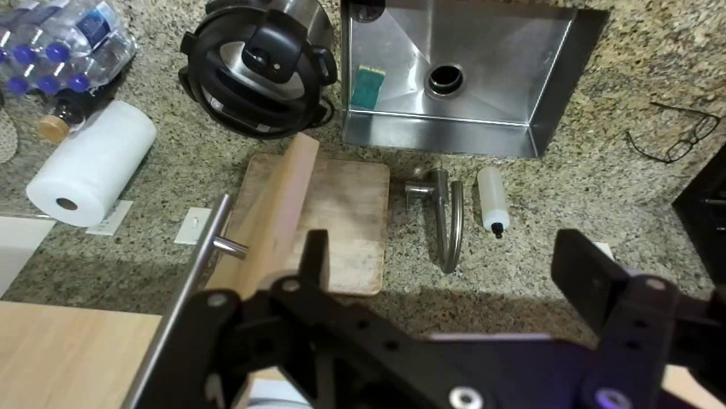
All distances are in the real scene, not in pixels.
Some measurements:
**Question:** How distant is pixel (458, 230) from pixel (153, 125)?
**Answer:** 83.2cm

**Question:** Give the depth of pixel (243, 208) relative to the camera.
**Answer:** 102.8cm

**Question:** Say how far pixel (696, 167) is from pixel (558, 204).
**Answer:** 32.9cm

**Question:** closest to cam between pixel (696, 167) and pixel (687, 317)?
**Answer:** Pixel (687, 317)

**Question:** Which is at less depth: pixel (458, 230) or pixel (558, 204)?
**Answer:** Pixel (458, 230)

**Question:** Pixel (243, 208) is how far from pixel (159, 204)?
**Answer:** 25.5cm

